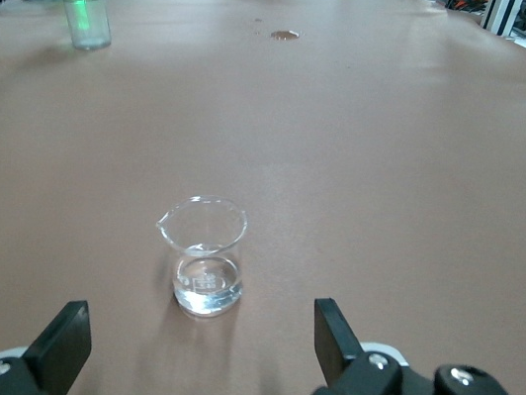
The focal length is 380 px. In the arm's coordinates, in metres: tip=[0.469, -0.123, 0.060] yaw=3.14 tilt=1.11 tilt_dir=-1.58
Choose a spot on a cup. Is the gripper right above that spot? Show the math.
Cup: pixel (203, 230)
Going straight down, the gripper lands at: (208, 389)
Error right in the image ≈ -0.008 m
Error up in the image ≈ 0.123 m
Image right, in the arm's axes = (cos(yaw), sin(yaw)) = (cos(3.14), sin(3.14)) = (-1.000, 0.002)
Image up, in the arm's axes = (-sin(yaw), cos(yaw)) = (-0.002, -1.000)
Move = error right × image right + error up × image up = -0.008 × (-1.000, 0.002) + 0.123 × (-0.002, -1.000) = (0.008, -0.123) m
Goal = tip + move = (0.469, -0.123) + (0.008, -0.123) = (0.477, -0.246) m
Distance to move = √(0.008² + (-0.123)²) = 0.123 m
Lined up (within 0.02 m)? 0.123 ≥ 0.02, so no
